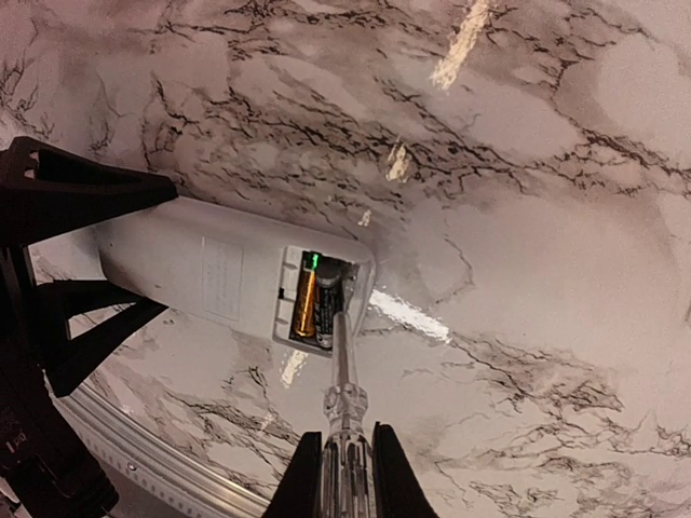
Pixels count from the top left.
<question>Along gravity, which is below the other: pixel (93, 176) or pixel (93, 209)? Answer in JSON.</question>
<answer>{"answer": "pixel (93, 176)"}</answer>
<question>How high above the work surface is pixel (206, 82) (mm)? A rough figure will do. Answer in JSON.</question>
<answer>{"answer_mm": 0}</answer>
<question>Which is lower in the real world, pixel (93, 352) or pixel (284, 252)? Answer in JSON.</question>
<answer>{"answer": "pixel (284, 252)"}</answer>
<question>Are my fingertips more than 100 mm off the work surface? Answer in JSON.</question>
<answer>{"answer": false}</answer>
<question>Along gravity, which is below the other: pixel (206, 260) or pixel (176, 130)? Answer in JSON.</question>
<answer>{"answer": "pixel (176, 130)"}</answer>
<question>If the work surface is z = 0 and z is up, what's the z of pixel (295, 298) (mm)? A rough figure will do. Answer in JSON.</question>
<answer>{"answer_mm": 15}</answer>
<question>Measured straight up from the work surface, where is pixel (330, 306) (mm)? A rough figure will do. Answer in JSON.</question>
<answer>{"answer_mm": 15}</answer>
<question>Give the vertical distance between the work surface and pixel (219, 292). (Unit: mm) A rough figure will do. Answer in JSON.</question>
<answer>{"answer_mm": 19}</answer>
